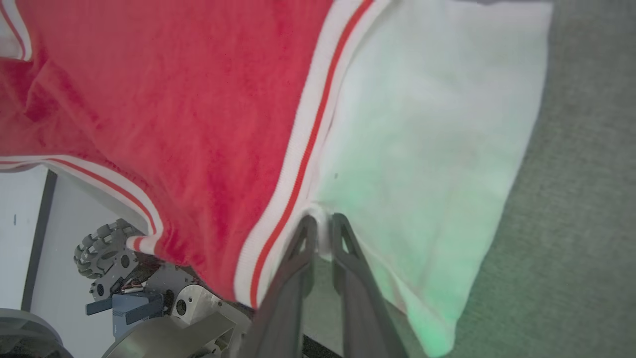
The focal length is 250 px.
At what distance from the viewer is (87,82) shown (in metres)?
0.169

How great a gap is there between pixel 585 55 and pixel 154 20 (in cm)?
21.0

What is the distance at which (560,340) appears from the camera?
0.087 meters

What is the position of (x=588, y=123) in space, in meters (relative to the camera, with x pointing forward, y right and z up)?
(0.080, 0.093, 0.019)

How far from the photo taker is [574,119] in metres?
0.083

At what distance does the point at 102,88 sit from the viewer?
0.165m

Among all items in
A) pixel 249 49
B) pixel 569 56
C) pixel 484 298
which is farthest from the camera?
pixel 249 49

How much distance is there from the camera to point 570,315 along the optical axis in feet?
0.280

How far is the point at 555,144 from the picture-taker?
0.284 feet

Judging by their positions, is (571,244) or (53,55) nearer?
(571,244)

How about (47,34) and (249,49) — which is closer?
(249,49)

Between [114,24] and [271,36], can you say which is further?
[114,24]

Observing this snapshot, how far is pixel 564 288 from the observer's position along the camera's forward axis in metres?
0.086

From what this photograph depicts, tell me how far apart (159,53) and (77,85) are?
3.22 inches

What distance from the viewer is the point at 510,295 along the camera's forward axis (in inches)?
3.75

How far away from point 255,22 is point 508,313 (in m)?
0.174

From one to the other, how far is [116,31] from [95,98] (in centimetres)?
4.8

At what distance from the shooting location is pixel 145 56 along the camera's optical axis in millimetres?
151

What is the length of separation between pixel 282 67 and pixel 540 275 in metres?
0.139

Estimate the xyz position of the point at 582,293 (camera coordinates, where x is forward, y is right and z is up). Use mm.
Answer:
(83, 96, -42)

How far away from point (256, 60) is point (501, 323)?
161mm

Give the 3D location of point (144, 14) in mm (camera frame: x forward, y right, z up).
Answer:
(150, -108, 103)

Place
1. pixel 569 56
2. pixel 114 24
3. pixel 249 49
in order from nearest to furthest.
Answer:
pixel 569 56, pixel 249 49, pixel 114 24
